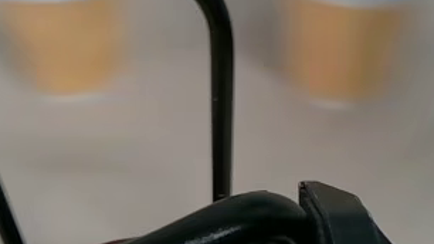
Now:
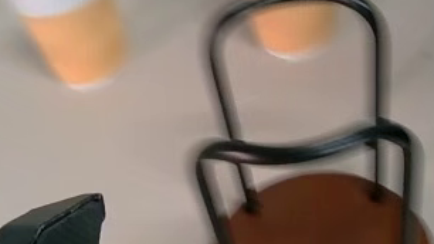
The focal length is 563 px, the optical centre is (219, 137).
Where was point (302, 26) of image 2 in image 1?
[348, 69]
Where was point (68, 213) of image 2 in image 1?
on the gripper
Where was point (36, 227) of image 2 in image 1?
on the gripper
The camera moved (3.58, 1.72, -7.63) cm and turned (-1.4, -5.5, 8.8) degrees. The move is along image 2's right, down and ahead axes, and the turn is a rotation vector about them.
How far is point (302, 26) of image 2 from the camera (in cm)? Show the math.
Match in image 1: (348, 69)
Lens distortion: small
With the camera's turn undone = (348, 69) rotated by (1.4, 5.5, -8.8) degrees = (393, 29)
Disparity in x = 393 - 302 = 91 px
Pixels from centre = 393 - 219 = 174 px
Depth = (focal length * move right - pixels from centre * move ahead) / disparity = (563 * 3.58 - 174 * (-7.63)) / 91 = (2015.54 - (-1327.62)) / 91 = 3343.16 / 91 = 36.7 cm
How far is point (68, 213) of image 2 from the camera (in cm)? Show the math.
Match in image 1: it moves with the camera, so can't triangulate
Depth ~ 8.9 cm
